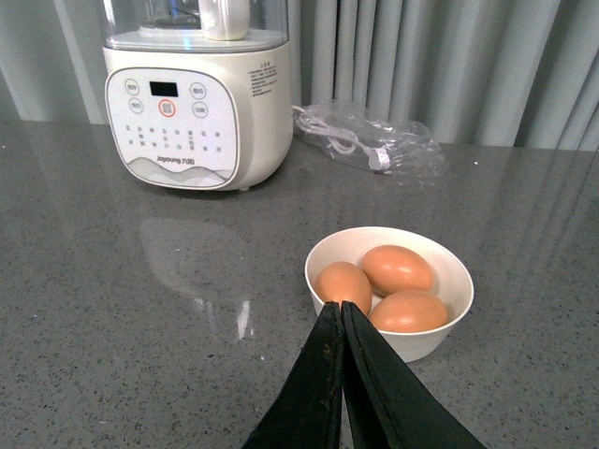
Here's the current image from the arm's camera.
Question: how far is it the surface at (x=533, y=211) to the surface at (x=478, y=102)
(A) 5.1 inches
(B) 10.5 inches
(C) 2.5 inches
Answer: (B) 10.5 inches

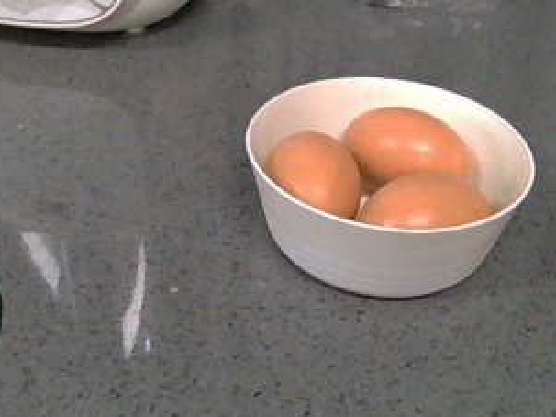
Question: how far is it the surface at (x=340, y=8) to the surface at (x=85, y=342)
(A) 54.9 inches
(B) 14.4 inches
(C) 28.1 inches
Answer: (B) 14.4 inches

